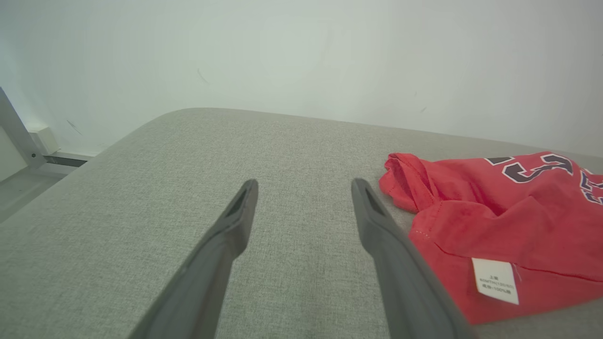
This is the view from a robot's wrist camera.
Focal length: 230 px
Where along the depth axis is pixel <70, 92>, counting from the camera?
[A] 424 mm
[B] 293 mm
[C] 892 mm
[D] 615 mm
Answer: [D]
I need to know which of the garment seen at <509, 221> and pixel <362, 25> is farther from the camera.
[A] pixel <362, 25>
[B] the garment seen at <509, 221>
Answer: [A]
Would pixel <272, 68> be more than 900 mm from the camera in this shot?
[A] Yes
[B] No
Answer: [B]
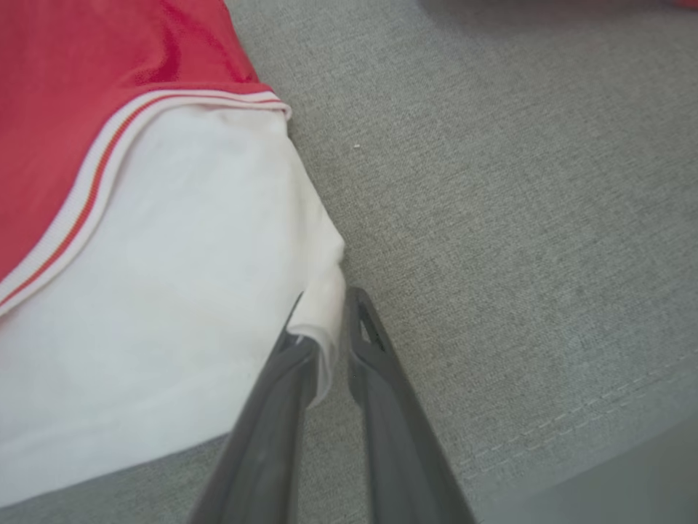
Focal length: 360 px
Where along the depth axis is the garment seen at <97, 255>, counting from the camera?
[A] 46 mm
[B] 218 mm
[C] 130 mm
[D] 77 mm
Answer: [C]
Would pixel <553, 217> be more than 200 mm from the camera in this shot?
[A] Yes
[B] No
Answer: [B]
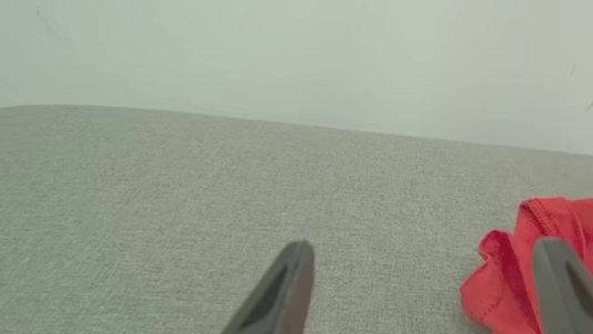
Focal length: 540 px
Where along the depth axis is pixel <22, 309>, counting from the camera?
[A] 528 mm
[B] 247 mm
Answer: [B]
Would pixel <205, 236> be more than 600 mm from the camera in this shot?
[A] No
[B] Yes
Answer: [A]
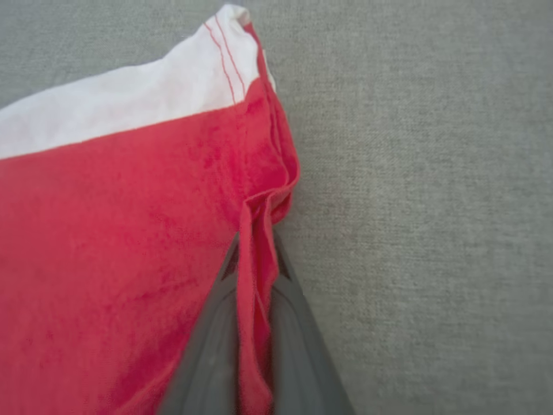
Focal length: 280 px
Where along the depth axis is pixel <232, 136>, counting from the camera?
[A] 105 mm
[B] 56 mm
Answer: [A]
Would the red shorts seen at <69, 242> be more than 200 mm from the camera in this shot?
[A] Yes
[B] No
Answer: [B]
